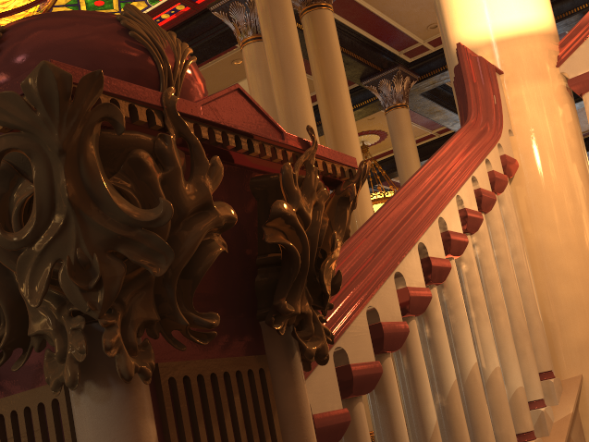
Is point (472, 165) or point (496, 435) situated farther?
point (472, 165)

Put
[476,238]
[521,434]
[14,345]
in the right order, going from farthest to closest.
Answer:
[476,238]
[521,434]
[14,345]

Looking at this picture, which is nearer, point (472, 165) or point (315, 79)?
point (472, 165)

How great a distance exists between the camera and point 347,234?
1.01 metres

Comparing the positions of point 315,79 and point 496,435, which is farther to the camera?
point 315,79

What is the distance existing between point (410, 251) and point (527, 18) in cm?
119

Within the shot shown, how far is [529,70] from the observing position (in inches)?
93.9

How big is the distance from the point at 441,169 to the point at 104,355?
1.31 m

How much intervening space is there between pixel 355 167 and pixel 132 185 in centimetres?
38

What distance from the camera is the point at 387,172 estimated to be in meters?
17.2

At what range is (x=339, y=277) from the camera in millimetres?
983

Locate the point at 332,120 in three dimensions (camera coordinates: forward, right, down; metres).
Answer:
(8.49, 0.39, -1.02)

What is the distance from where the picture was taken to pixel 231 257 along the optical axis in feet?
2.91

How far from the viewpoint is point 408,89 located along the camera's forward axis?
12.2m

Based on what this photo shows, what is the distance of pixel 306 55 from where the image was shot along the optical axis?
11107 millimetres

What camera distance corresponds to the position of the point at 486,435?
5.46ft

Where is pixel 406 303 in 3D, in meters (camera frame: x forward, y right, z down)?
(1.49, 0.21, 0.16)

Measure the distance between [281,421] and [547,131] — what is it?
1.69m

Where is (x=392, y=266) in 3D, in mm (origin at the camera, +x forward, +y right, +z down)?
(1452, 180, 83)

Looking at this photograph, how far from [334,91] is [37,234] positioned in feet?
26.3

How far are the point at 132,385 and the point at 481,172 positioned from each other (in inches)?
57.9

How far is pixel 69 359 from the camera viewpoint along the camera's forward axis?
0.69m

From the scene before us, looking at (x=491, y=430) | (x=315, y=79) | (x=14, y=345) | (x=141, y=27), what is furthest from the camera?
(x=315, y=79)
